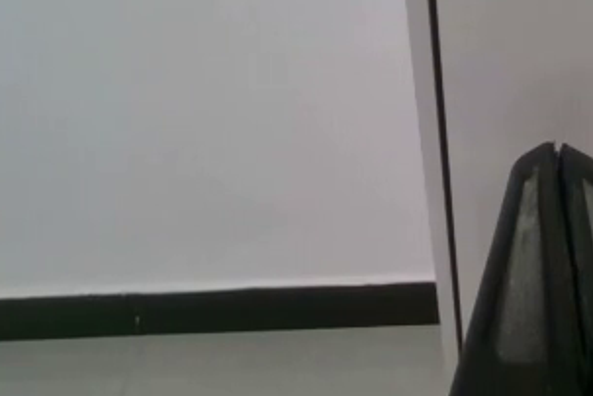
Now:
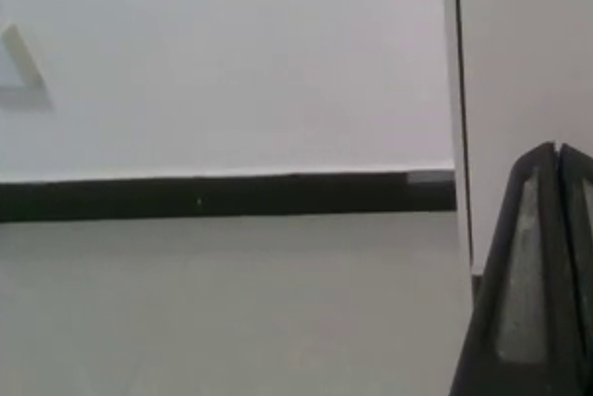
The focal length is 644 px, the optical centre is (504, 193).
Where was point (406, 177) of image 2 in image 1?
[384, 290]
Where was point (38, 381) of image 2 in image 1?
out of view
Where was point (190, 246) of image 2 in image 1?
[123, 377]
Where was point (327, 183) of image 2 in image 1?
[290, 299]
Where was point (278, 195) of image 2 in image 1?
[231, 312]
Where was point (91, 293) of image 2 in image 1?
out of view
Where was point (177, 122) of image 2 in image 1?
[98, 234]
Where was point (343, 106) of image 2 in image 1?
[305, 215]
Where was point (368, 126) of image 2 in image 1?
[338, 236]
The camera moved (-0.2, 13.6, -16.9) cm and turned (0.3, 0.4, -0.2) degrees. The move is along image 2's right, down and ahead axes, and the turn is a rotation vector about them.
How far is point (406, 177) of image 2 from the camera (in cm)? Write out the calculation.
Match in image 1: (384, 290)
Lens distortion: small
With the camera's turn undone = (384, 290) rotated by (-0.3, -0.4, 0.2) degrees = (379, 293)
Parallax in y = 293 - 177 = 116 px
Pixels from centre = 293 - 193 = 100 px
Depth = (focal length · move down - pixels from centre · move ahead) / parallax = (644 · 13.6 - 100 · (-16.9)) / 116 = (8758.4 - (-1690)) / 116 = 10448.4 / 116 = 90.1 cm
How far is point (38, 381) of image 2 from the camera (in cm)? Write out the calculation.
Match in image 1: out of view, so can't triangulate
Estimated depth ≈ 73.8 cm
